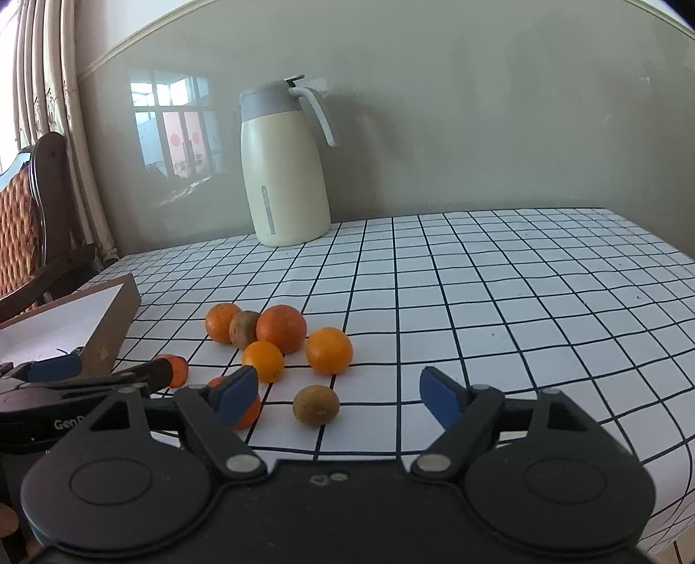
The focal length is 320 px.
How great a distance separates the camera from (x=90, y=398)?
0.109 metres

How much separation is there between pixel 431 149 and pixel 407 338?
42.3 cm

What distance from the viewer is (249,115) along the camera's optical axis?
443 mm

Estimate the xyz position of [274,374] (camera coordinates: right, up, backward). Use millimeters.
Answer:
(-48, -58, -227)

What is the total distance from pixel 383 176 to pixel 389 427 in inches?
19.49

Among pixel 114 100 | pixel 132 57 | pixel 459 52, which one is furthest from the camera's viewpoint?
pixel 114 100

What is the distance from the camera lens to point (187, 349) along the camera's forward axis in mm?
294

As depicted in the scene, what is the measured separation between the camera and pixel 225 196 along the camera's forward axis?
0.633m

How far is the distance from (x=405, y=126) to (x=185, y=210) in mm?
499

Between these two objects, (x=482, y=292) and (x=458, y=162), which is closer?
(x=482, y=292)

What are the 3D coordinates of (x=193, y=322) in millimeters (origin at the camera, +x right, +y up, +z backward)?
(-166, -32, -340)

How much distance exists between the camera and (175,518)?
0.038 metres

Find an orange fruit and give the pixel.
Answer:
[251,411]

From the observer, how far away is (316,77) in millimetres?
502

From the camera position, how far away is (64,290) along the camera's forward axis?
0.568 metres

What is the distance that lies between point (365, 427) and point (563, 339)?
172 millimetres

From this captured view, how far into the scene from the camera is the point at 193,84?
525 millimetres

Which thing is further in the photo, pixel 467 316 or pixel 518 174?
pixel 518 174
